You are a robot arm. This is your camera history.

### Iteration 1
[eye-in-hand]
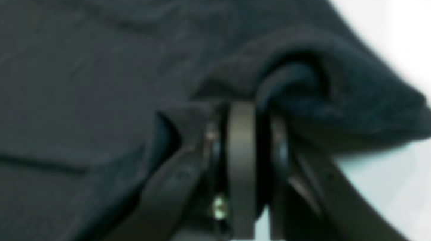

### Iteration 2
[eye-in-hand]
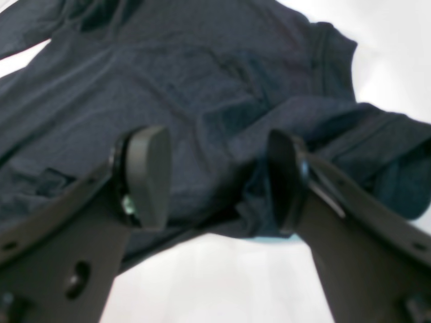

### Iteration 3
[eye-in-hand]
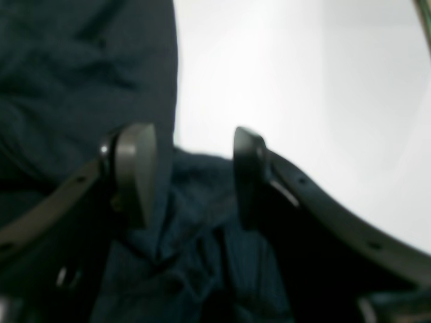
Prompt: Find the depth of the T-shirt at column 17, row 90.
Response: Approximately 15.0 centimetres.

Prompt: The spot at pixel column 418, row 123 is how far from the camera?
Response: Approximately 26.7 centimetres.

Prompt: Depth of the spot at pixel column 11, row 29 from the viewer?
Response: Approximately 15.9 centimetres.

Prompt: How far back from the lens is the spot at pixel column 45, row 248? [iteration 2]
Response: Approximately 5.6 centimetres.

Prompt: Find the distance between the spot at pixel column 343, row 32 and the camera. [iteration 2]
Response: Approximately 18.0 centimetres.

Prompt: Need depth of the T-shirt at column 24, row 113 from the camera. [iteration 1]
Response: Approximately 26.4 centimetres.

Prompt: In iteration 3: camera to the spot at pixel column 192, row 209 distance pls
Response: Approximately 15.9 centimetres.

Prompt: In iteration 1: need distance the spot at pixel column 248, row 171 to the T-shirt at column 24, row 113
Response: Approximately 22.8 centimetres.

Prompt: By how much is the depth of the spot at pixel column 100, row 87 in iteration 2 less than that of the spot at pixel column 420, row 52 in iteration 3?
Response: 7.0 centimetres.

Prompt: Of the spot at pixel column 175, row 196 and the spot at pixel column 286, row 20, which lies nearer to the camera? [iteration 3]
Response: The spot at pixel column 175, row 196.

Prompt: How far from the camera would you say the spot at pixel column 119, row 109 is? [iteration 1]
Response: Approximately 23.3 centimetres.

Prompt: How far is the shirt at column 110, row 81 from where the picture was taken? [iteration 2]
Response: Approximately 23.2 centimetres.

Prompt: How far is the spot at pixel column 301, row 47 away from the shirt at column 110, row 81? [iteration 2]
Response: Approximately 17.1 centimetres.

